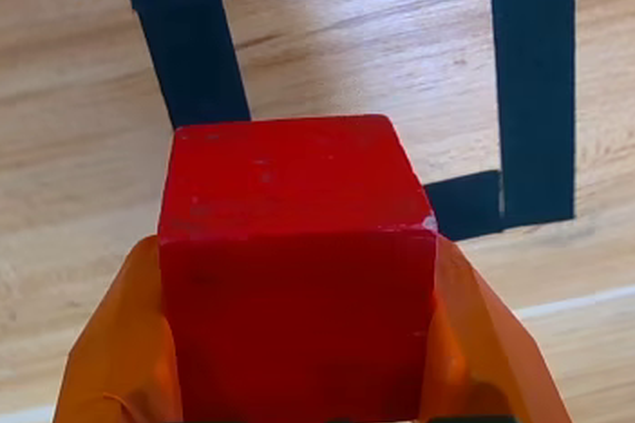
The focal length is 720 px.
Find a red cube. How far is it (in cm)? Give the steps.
Position in the image: (297, 228)
Edges: (164, 280), (433, 265)
Size in pixels = √((433 - 164)² + (280 - 265)²) = 269 px
Real size ≈ 4.1 cm
Depth = focal length × real size / size in pixels = 720 × 4.1 / 269 = 11.0 cm
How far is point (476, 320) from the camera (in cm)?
10.8
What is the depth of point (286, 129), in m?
0.130
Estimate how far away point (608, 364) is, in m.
0.223
